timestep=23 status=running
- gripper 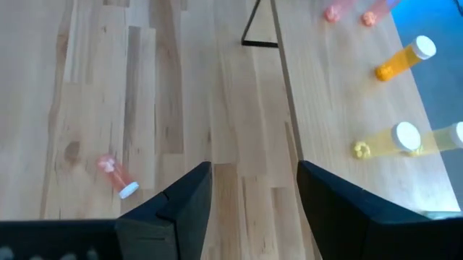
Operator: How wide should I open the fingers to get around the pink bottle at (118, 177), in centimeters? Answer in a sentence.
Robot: To fit around the pink bottle at (118, 177), the fingers should spread 2.4 centimetres.
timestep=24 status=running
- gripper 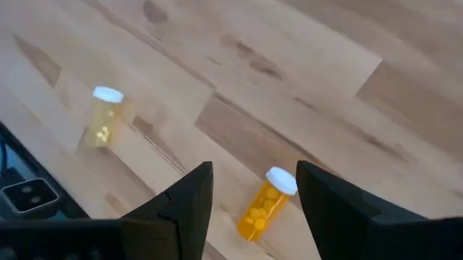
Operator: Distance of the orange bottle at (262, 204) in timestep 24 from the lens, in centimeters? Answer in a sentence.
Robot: Along the camera's viewing axis, the orange bottle at (262, 204) in timestep 24 is 19.7 centimetres out.
